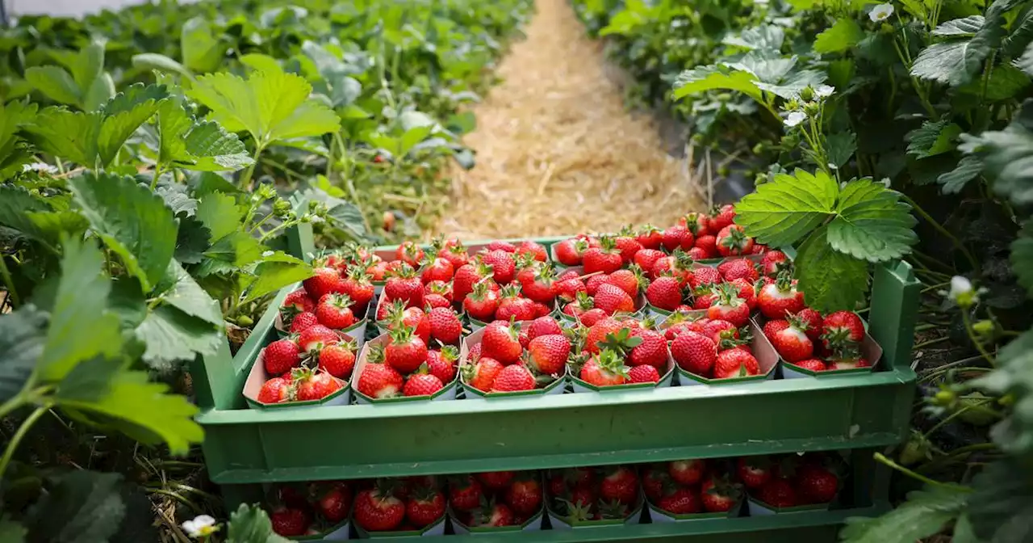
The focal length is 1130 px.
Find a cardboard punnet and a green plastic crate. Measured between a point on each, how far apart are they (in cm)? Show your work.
Cardboard punnet: at (495, 395), depth ≈ 95.0 cm
Green plastic crate: at (579, 427), depth ≈ 94.5 cm
Offset in the image plane ≈ 7.6 cm
Depth offset = 95.0 - 94.5 = 0.5 cm
Total distance = sqrt(offset in the image plane^2 + depth offset^2) = sqrt(7.6^2 + 0.5^2) = 7.6 cm
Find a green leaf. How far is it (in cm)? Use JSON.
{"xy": [265, 106], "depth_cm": 114.0}
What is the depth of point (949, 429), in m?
1.017
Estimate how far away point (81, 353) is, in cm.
73.4
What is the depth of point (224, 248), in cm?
96.7
